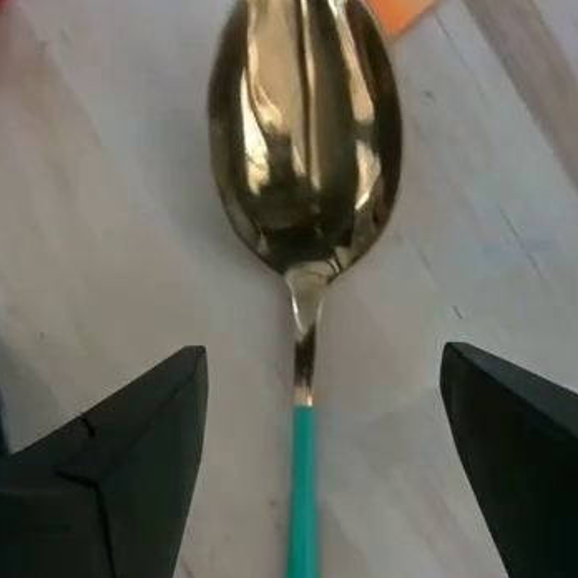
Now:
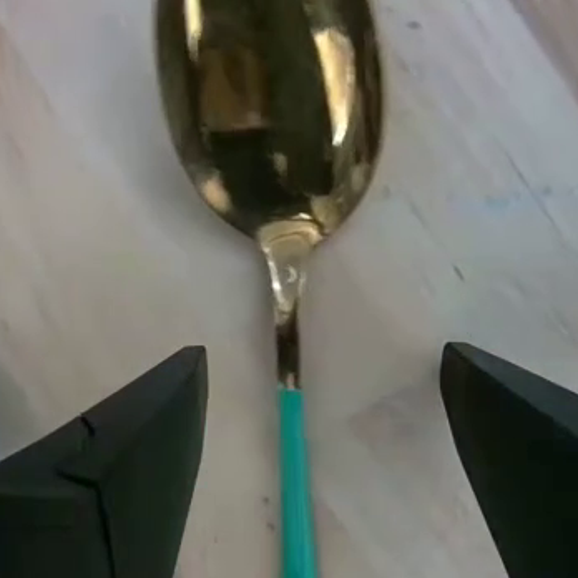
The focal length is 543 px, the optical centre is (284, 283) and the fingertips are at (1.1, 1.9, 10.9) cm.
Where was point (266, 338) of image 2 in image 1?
[285, 360]
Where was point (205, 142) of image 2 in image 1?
[246, 190]
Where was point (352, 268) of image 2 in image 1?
[365, 301]
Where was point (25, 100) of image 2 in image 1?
[76, 133]
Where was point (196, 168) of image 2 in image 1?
[236, 211]
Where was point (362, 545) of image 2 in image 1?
[359, 546]
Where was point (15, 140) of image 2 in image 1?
[64, 168]
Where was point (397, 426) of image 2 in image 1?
[397, 440]
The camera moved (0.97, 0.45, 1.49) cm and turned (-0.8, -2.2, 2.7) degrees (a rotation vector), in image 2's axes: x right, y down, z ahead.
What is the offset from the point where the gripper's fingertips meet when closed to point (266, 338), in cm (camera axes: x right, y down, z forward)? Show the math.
Same point in image 1: (285, 360)
Lens distortion: small
With the camera's turn undone = (285, 360) rotated by (0.8, 2.2, -2.7) degrees = (309, 352)
Disparity in x = 309 - 266 = 43 px
Pixels from centre = 309 - 284 = 25 px
Depth = (focal length × move right - pixels from centre × move ahead) / disparity = (543 × 0.97 - 25 × 1.49) / 43 = (526.71 - 37.25) / 43 = 489.46 / 43 = 11.4 cm
Right of the camera = (x - centre x) × depth / focal length = (266 - 284) × 11.4 / 543 = -0.4 cm
Down from the camera = (y - centre y) × depth / focal length = (338 - 283) × 11.4 / 543 = 1.2 cm
From the fingertips = (right, down, depth) - fingertips = (-0.4, 1.2, 11.4) - (1.1, 1.9, 10.9) = (-1.5, -0.7, 0.5) cm
If I closed now, would that point be between the fingertips? maybe
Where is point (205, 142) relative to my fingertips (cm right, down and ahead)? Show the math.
Same point in image 1: (246, 190)
Lens distortion: small
With the camera's turn undone = (246, 190) rotated by (0.8, 2.2, -2.7) degrees = (262, 184)
Disparity in x = 262 - 205 = 57 px
Pixels from centre = 262 - 284 = -22 px
Depth = (focal length × move right - pixels from centre × move ahead) / disparity = (543 × 0.97 - (-22) × 1.49) / 57 = (526.71 - (-32.78)) / 57 = 559.49 / 57 = 9.8 cm
Right of the camera = (x - centre x) × depth / focal length = (205 - 284) × 9.8 / 543 = -1.4 cm
Down from the camera = (y - centre y) × depth / focal length = (142 - 283) × 9.8 / 543 = -2.5 cm
From the fingertips = (right, down, depth) - fingertips = (-1.4, -2.5, 9.8) - (1.1, 1.9, 10.9) = (-2.5, -4.4, -1.1) cm
If I closed now, would that point be between the fingertips? no
